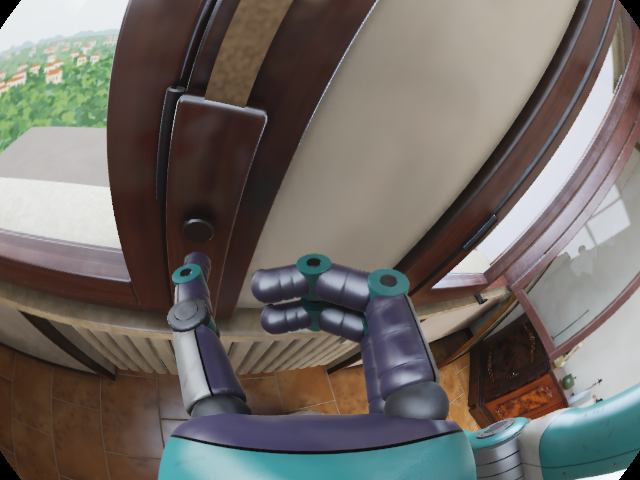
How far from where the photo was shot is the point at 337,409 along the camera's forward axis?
1035mm

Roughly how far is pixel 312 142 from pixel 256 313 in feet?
0.91

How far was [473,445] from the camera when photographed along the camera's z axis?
6.32 inches

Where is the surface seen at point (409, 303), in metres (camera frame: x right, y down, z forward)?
(0.028, 0.020, 0.066)

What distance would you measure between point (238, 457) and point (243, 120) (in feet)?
0.42

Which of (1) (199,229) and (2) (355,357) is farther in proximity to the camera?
(2) (355,357)

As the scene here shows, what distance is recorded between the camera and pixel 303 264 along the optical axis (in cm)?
8.6

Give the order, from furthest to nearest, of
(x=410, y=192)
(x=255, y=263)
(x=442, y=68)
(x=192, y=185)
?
(x=255, y=263), (x=410, y=192), (x=442, y=68), (x=192, y=185)

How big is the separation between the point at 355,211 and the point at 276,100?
0.500 feet

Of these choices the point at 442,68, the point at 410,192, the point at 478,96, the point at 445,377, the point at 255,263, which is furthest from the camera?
the point at 445,377

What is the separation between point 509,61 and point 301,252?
337 mm

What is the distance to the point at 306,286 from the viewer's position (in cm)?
8.3

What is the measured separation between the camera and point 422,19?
0.11 m

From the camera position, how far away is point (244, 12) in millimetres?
63

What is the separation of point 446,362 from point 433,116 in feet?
5.94

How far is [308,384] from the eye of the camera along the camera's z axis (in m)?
1.09

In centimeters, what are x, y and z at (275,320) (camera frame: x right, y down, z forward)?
(-1.8, 3.3, 8.9)

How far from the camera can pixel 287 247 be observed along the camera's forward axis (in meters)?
0.26

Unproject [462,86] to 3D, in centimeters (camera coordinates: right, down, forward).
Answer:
(13.5, -14.6, 15.6)

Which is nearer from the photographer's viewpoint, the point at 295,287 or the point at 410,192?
the point at 295,287

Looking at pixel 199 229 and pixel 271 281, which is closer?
pixel 271 281

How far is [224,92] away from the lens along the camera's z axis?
9.1 centimetres
